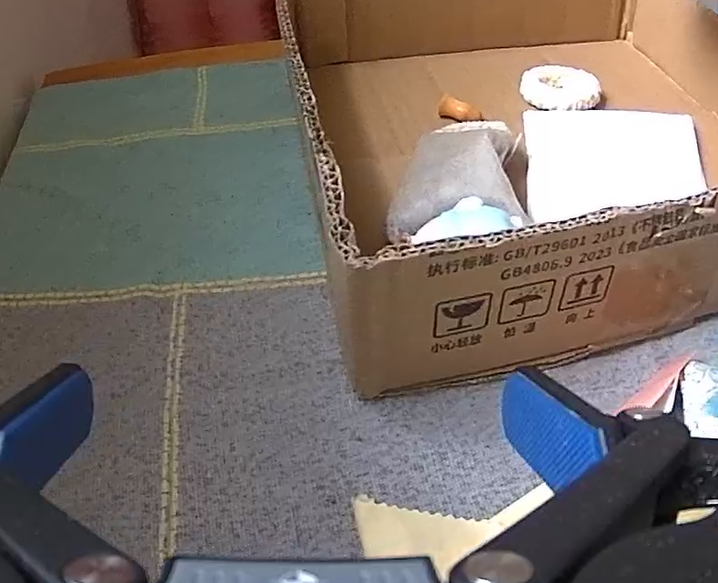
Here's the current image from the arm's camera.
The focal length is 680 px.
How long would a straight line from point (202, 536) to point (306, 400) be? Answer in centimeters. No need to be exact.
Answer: ~7 centimeters
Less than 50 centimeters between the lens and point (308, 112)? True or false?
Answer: true
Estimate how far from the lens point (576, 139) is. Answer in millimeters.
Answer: About 337 millimeters from the camera.
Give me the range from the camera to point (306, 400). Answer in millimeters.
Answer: I'd estimate 261 millimeters.
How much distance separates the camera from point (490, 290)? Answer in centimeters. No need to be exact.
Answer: Approximately 23 centimeters.
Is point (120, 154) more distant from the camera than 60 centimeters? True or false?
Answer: false
